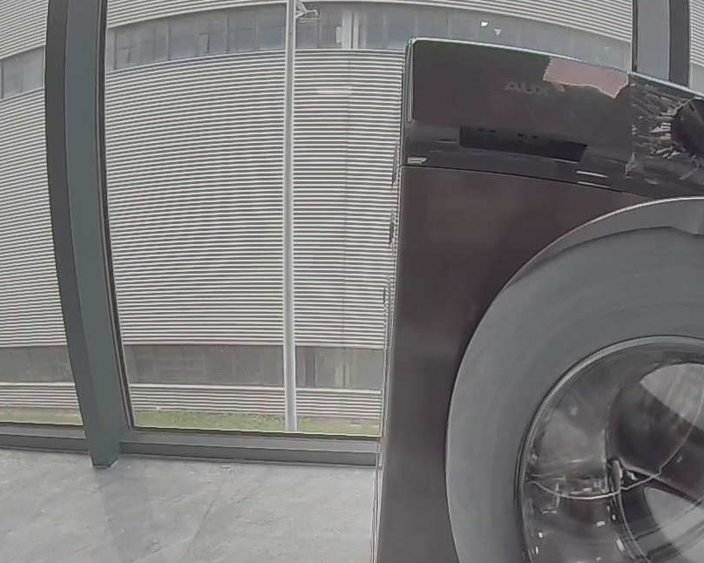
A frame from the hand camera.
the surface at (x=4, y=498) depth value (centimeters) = 95.3
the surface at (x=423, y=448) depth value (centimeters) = 46.9
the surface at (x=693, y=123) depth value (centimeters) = 39.7
